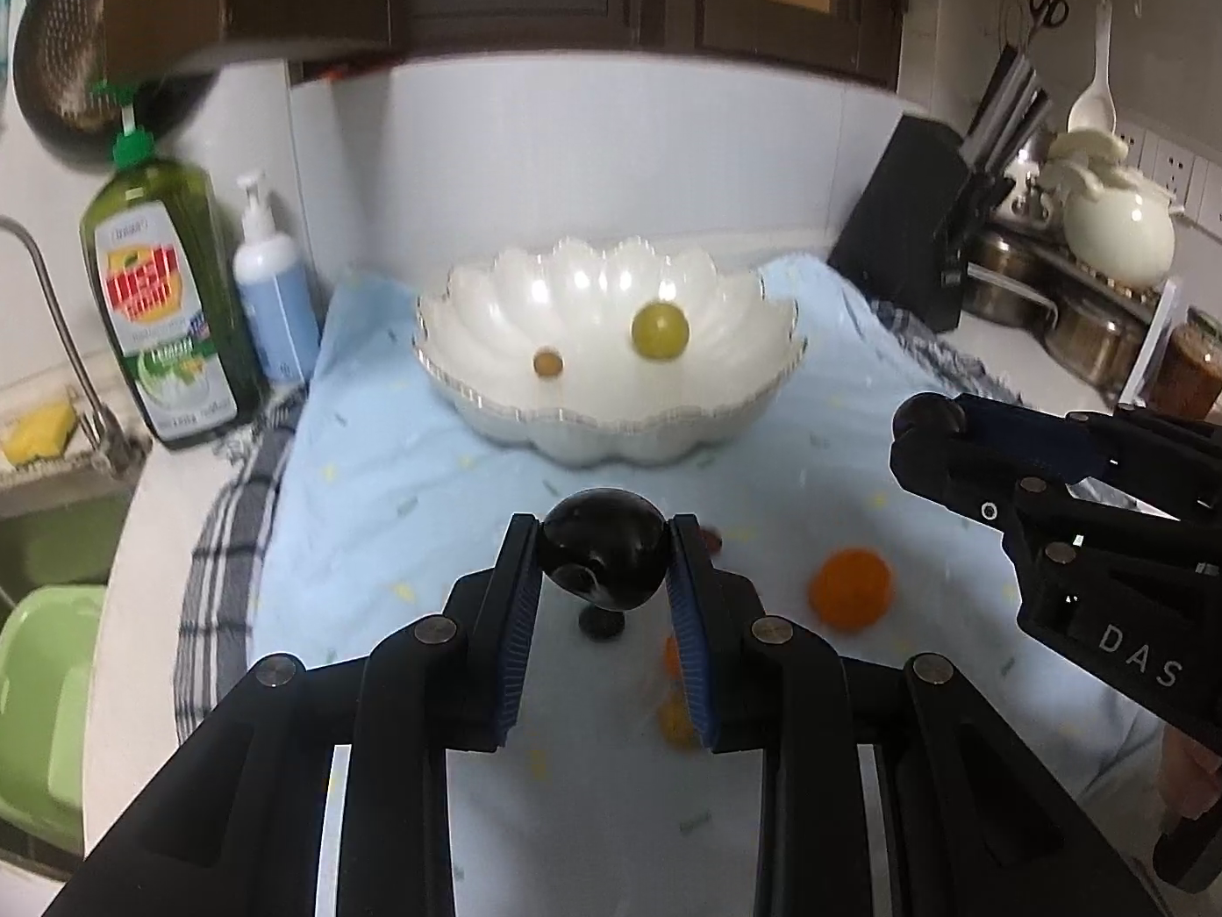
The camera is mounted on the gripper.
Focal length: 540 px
What does the green grape measure across (cm)? Just the number.
4.8
The orange fruit near 848,585 and the plum near 603,549: distance (cm)? Just the number.
18.7
How far back from the lens is the small brownish fruit near 549,364 (cm)? Just the number.
41.5
how far away is the green grape from the camera in this shot
Give it in cm. Just the number.
42.9
Which of the two, the plum or the light blue cloth, is further from the camera?
light blue cloth
